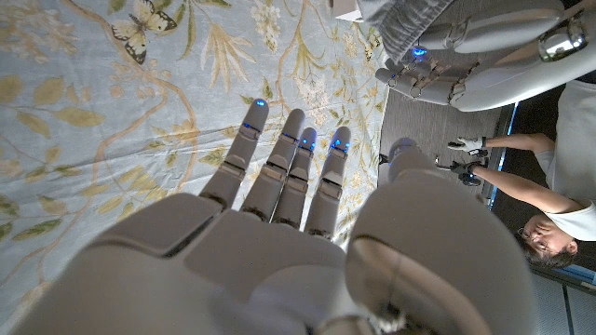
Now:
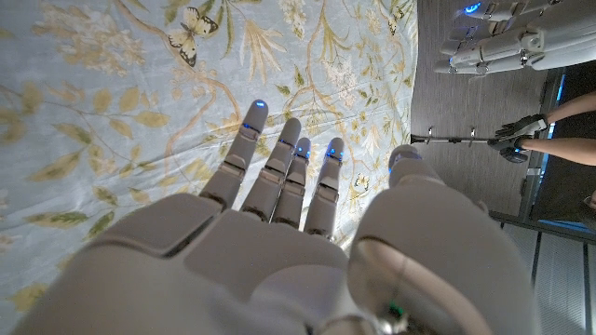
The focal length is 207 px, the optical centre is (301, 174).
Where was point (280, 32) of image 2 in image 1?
[250, 41]
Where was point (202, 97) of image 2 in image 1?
[150, 98]
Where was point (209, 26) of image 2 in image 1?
[165, 23]
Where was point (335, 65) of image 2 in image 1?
[308, 83]
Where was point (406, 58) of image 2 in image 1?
[379, 84]
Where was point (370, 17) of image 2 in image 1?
[347, 40]
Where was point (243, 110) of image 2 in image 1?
[199, 117]
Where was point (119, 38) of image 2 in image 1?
[42, 18]
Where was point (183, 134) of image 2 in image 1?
[121, 137]
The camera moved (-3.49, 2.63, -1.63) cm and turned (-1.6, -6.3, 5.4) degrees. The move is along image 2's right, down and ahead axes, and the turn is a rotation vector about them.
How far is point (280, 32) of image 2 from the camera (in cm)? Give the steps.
In image 1: (250, 41)
Lens distortion: small, but non-square pixels can throw off triangulation
Estimated depth ≈ 42.8 cm
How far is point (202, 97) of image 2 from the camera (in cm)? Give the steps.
In image 1: (150, 98)
Lens distortion: small
Without the rotation = (150, 98) rotated by (1.6, 6.3, -5.4) degrees = (175, 110)
Disparity in x = 175 − 202 = -27 px
Pixels from centre = 175 − 301 = -126 px
Depth = (focal length × move right − pixels from centre × move ahead) / disparity = (207 × (-3.49) − (-126) × (-1.63)) / (-27) = (-722.43 − 205.38) / (-27) = -927.81 / (-27) = 34.4 cm
